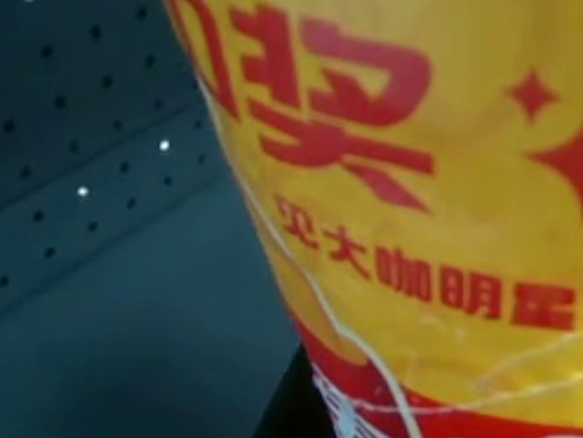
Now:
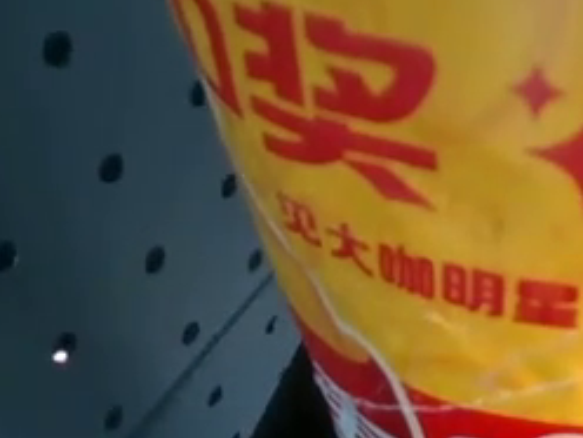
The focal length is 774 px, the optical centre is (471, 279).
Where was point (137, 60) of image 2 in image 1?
[114, 0]
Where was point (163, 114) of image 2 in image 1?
[121, 25]
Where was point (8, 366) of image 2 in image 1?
[38, 105]
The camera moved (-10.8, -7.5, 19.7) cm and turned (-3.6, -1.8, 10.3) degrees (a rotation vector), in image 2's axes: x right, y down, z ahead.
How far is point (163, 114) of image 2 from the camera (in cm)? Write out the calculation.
Same point in image 1: (121, 25)
Lens distortion: small
Corrected for the turn = (121, 25) rotated by (3.6, 1.8, -10.3) degrees = (99, 40)
Shift in y = 40 - 114 = -74 px
Pixels from centre = 40 - 279 = -239 px
Depth = (focal length * move down - pixels from centre * move ahead) / shift = (774 * (-7.5) - (-239) * 19.7) / (-74) = (-5805 - (-4708.3)) / (-74) = -1096.7 / (-74) = 14.8 cm
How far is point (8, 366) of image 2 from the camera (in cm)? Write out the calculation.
Same point in image 1: (38, 105)
Lens distortion: too large to triangulate
Estimated depth ~ 12.7 cm
